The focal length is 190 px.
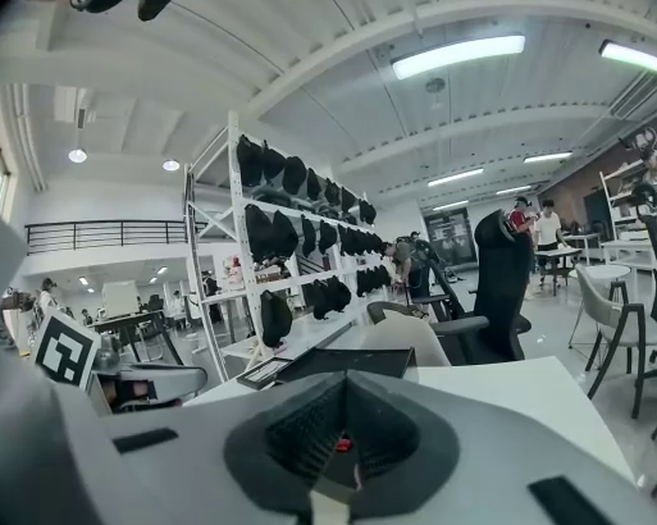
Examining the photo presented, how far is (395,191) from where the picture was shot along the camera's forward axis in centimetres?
433.4

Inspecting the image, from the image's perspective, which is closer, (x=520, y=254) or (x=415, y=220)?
(x=520, y=254)

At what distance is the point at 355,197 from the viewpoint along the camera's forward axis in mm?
1837

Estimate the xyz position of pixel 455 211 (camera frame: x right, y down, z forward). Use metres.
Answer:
(3.060, -1.294, 4.095)

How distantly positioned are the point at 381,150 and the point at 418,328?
3.02 metres

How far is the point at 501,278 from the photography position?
686 millimetres

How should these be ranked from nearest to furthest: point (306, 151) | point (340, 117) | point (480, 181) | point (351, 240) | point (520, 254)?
point (520, 254) → point (351, 240) → point (340, 117) → point (306, 151) → point (480, 181)

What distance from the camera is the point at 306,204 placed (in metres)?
1.48

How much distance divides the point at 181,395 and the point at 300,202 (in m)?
1.41

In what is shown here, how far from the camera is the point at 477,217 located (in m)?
3.98

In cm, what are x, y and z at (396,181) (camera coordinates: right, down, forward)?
(149.6, -185.9, 405.0)

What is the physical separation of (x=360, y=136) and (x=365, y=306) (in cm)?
237.6

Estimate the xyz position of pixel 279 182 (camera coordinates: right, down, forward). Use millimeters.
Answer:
(-301, -491, 1142)

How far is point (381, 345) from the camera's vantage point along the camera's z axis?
24.76 inches

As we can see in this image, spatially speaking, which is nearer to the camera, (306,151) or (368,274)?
(368,274)

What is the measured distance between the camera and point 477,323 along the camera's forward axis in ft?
1.75

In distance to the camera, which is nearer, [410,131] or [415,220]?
[410,131]

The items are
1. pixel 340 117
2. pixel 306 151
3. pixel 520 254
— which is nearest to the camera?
pixel 520 254

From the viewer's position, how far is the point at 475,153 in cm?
291.3

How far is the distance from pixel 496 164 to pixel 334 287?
4693 mm

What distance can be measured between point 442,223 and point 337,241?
391.6 centimetres

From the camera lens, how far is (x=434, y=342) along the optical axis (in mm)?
542

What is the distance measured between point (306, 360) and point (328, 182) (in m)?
1.50
